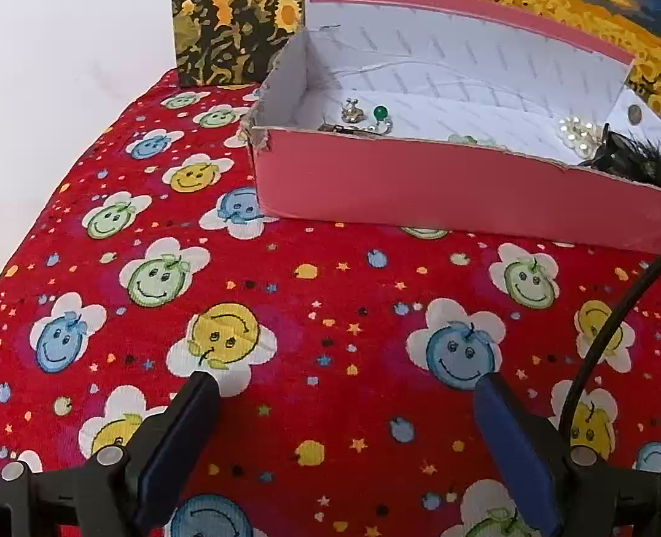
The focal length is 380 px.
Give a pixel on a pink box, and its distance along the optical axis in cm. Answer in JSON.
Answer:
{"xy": [455, 190], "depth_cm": 15.6}

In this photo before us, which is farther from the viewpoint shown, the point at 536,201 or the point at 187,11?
the point at 187,11

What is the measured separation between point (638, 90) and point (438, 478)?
1.326 feet

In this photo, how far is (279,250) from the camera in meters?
0.167

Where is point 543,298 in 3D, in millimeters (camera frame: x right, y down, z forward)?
(95, 13, 150)

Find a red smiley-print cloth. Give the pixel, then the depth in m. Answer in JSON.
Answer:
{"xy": [344, 325], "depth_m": 0.143}

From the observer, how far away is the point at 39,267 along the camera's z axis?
15.7 centimetres

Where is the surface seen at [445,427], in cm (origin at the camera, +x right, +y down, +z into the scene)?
(3.8, 5.4, 11.6)

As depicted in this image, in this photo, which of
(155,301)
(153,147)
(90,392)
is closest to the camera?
(90,392)

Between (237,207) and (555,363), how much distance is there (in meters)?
0.163

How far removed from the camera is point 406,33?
0.246 meters

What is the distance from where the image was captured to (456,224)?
0.173 m

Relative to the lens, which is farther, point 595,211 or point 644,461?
point 595,211

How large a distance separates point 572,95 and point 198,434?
358 mm

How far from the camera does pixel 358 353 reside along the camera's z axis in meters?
0.135

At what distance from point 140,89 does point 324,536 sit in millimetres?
446

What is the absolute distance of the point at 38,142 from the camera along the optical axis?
1.329ft

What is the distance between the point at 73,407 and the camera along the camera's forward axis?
114 millimetres

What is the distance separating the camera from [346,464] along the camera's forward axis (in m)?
0.109
